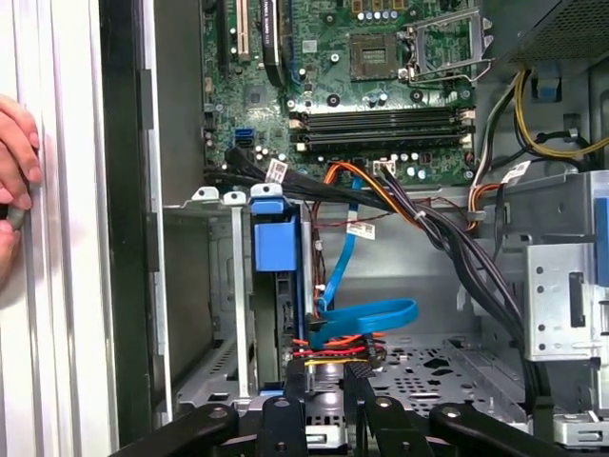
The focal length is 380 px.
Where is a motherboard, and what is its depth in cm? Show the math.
Pixel: (314, 83)
Edges: (204, 92), (474, 92)
Span in pixels = 474 − 204 = 270 px
Actual span ≈ 24.7 cm
Distance = focal length × actual span / span in pixels = 380 × 24.7 / 270 = 34.8 cm
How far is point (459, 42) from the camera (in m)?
0.336
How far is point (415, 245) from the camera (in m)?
0.361
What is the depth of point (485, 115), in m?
0.346
